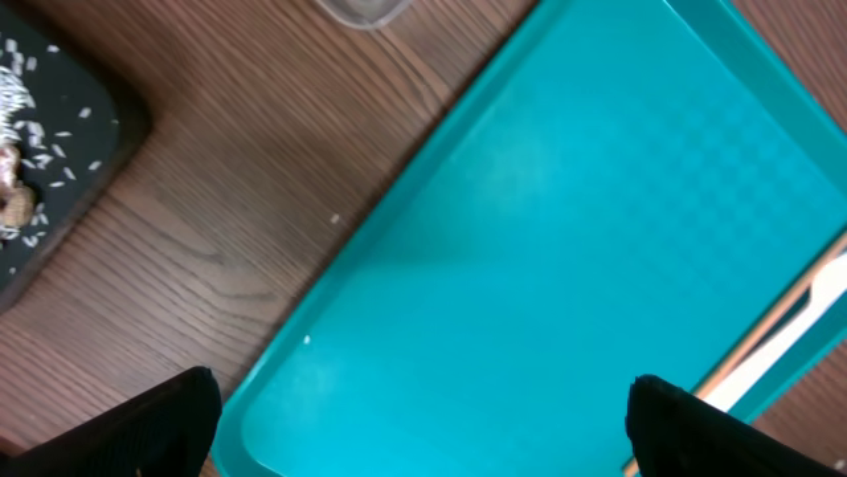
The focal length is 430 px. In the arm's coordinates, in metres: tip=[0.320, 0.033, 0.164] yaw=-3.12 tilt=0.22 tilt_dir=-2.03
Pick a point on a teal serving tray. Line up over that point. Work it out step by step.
Teal serving tray: at (613, 207)
Where the gripper would land: (394, 224)
Offset right in the picture ~ 0.135 m
Offset up in the picture ~ 0.009 m
Picture right, in the arm's axes = (cos(yaw), sin(yaw)) = (cos(-3.12), sin(-3.12)) = (-1.000, -0.022)
Picture up, in the arm's axes = (-sin(yaw), cos(yaw)) = (0.022, -1.000)
Move = offset right * picture right + offset up * picture up = 0.135 * (-1.000, -0.022) + 0.009 * (0.022, -1.000) = (-0.135, -0.012) m
Goal = tip + move = (0.320, 0.033) + (-0.135, -0.012) = (0.185, 0.021) m
Distance to move = sqrt((-0.135)**2 + (-0.012)**2) = 0.136 m
Lined up to begin with (within 0.02 m)? 0.136 >= 0.02, so no
